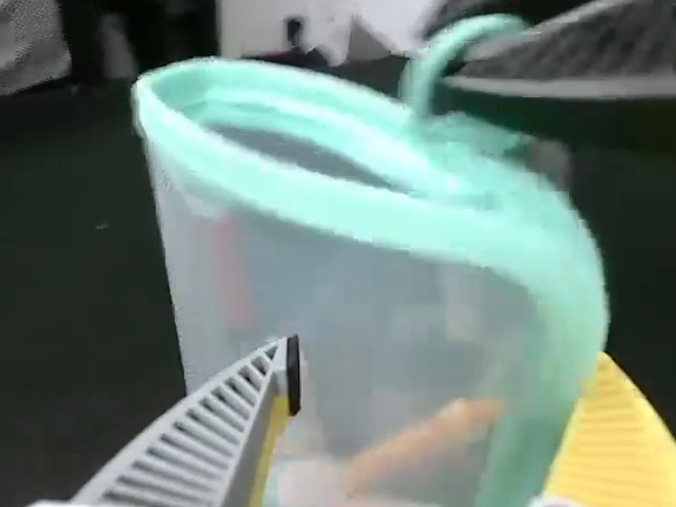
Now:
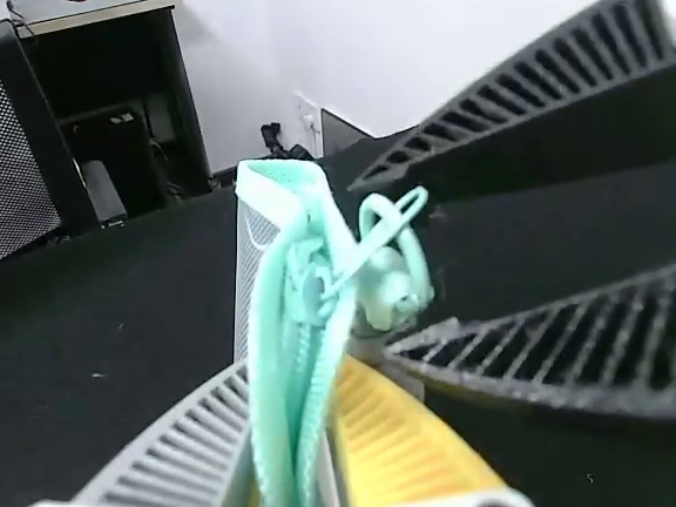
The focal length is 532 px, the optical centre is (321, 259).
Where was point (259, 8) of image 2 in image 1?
out of view
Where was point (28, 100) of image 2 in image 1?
out of view
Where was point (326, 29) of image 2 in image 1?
out of view
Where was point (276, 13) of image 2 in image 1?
out of view
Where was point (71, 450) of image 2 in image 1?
[97, 300]
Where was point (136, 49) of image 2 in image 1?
out of view
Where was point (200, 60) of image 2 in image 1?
out of view
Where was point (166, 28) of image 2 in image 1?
out of view
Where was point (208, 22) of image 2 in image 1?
out of view
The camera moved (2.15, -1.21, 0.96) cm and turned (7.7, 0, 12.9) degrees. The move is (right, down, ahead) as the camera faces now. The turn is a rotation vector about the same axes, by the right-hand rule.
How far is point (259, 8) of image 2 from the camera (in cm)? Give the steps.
In image 1: out of view, so can't triangulate
Depth by eye ≈ 179.4 cm
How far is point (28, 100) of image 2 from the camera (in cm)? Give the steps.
In image 1: out of view, so can't triangulate
Depth by eye ≈ 57.0 cm
